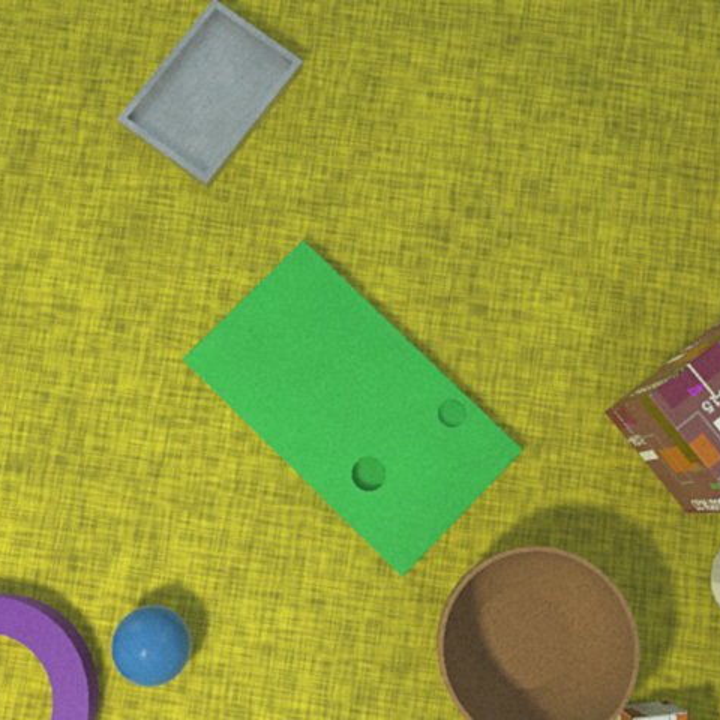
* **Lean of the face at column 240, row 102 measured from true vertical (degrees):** 90
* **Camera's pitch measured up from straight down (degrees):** 9
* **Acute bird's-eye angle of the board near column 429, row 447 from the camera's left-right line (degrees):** 44
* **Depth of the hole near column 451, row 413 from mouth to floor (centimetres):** 0.4
